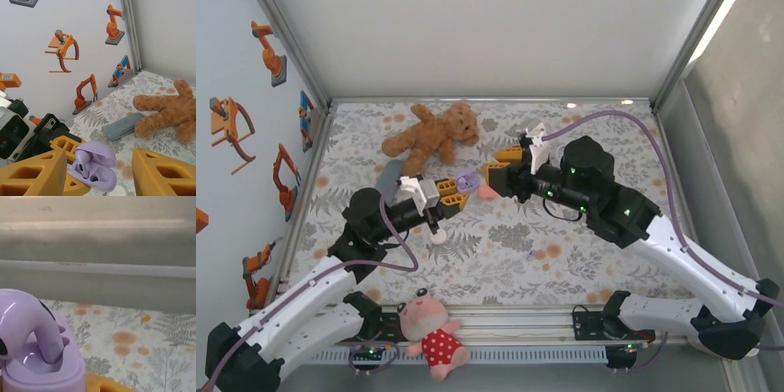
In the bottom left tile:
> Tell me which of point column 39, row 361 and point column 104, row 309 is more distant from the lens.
point column 104, row 309
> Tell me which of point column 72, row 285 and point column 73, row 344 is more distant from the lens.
point column 72, row 285
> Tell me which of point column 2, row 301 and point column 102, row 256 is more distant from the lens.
point column 102, row 256
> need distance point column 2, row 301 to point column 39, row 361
about 1.9 cm
